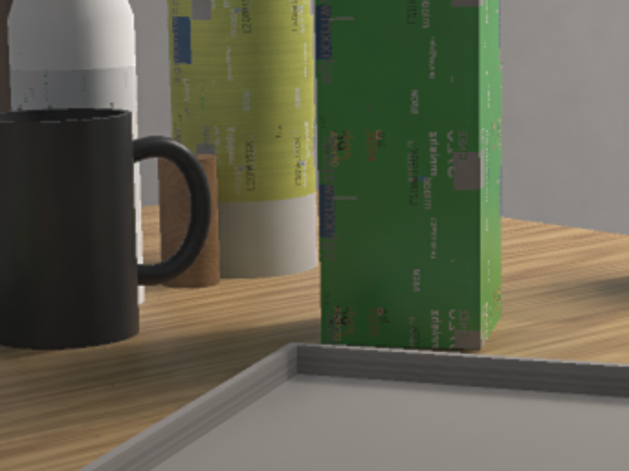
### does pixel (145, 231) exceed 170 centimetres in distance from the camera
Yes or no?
No.

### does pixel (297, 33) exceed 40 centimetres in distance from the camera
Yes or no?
Yes.

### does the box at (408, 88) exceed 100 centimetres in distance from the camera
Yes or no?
No.

